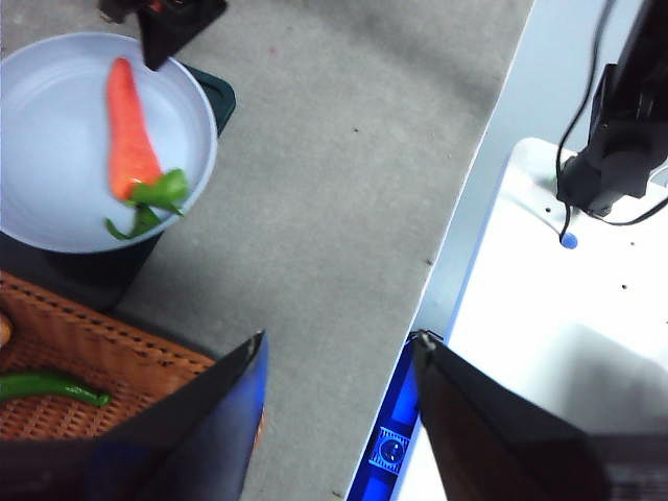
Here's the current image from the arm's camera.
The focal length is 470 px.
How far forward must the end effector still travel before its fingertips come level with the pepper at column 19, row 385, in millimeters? Roughly 180 millimeters.
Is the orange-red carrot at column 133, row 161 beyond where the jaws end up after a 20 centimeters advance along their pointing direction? Yes
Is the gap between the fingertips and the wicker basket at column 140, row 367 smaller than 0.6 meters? Yes
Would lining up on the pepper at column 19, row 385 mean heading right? No
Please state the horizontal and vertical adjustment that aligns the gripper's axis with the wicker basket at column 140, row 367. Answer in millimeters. Shift 152 millimeters left and 137 millimeters down.
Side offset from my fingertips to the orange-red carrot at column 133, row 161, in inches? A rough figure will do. 8 inches left, approximately.
